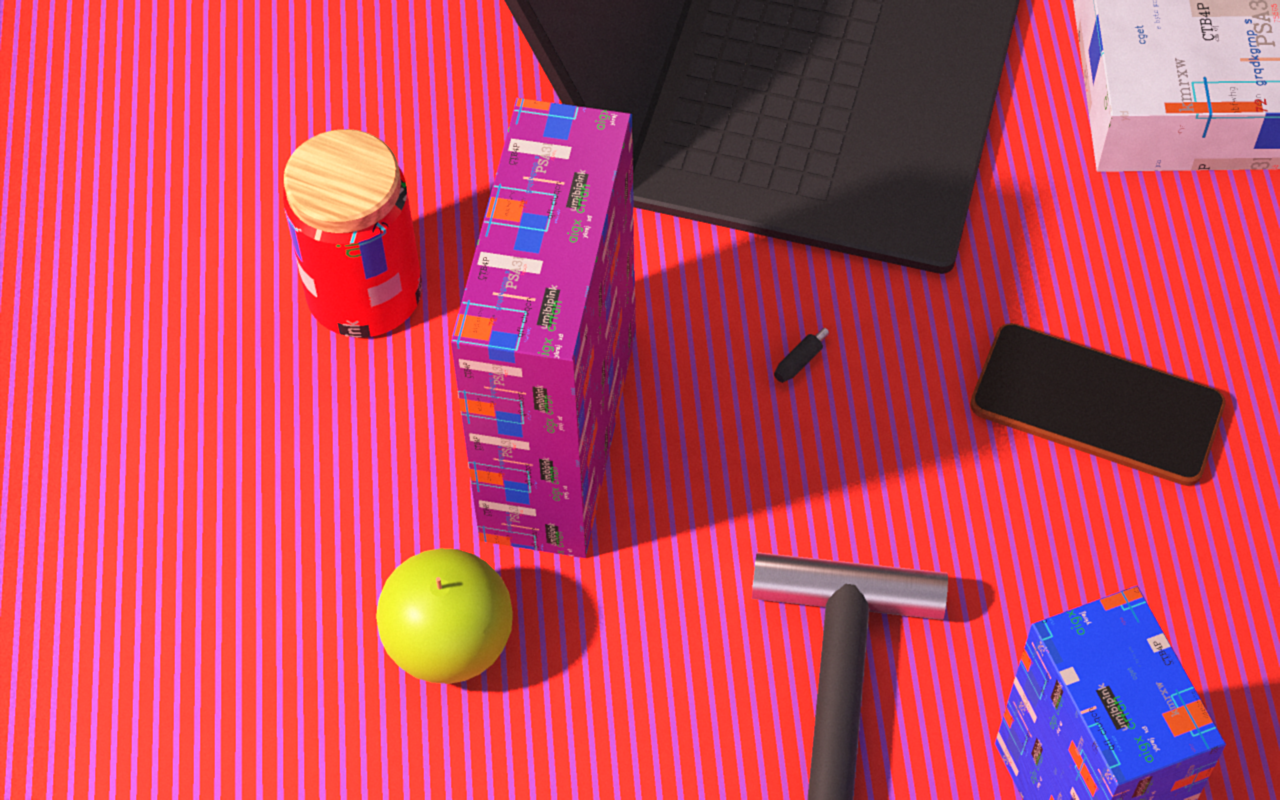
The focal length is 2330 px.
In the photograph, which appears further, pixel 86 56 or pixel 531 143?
pixel 86 56

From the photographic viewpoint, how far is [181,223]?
58.84 inches

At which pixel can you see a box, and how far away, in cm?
[548,326], 119.1 cm

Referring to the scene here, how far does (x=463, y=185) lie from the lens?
4.948 ft

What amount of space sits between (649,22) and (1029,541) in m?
0.420

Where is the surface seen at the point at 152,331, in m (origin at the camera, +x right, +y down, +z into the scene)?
(-0.303, -0.043, 1.452)

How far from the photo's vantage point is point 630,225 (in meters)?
1.335

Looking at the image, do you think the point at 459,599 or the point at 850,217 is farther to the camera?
the point at 850,217

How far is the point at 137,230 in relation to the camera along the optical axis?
1492 mm

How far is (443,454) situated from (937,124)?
39.3 centimetres

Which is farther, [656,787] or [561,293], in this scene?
[656,787]

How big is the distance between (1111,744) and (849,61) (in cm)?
57.0

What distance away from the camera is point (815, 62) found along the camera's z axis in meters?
1.542

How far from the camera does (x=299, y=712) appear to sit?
1318mm

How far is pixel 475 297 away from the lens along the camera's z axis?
47.27 inches

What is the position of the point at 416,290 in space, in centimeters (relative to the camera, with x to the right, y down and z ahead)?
(-13.8, -6.8, 144.2)

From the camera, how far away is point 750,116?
1519 millimetres

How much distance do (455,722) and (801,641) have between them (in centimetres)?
20.3

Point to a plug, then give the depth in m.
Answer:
[800, 356], 1.424 m
